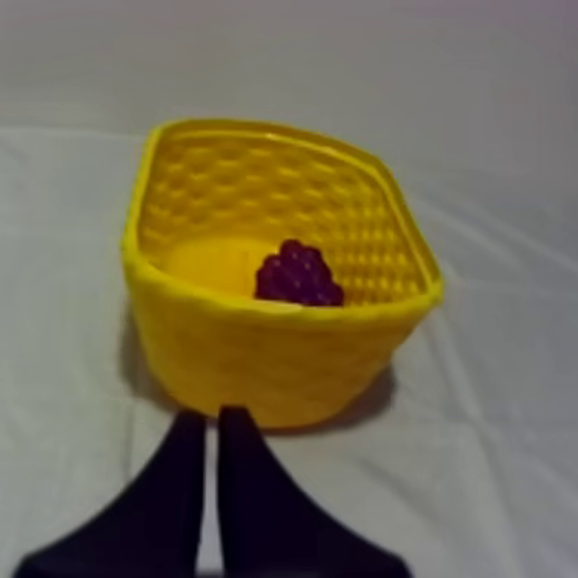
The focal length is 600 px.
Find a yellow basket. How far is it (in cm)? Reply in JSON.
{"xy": [275, 351], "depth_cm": 29.2}
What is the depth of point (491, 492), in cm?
33.8
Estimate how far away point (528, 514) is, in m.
0.33
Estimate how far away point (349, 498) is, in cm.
32.3
